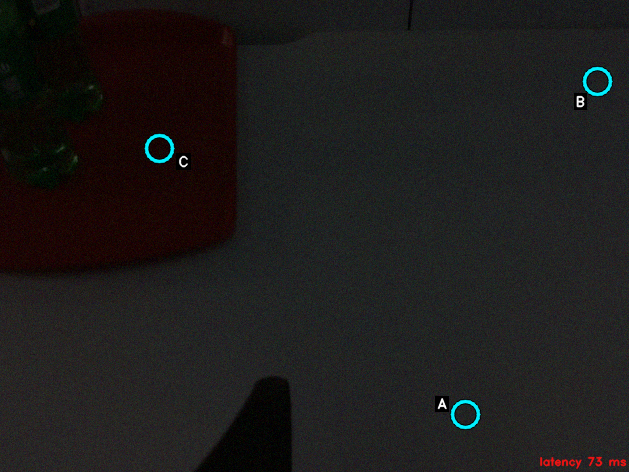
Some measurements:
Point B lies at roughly 0.651 m from the camera.
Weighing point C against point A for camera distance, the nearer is point A.
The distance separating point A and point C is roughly 0.383 m.
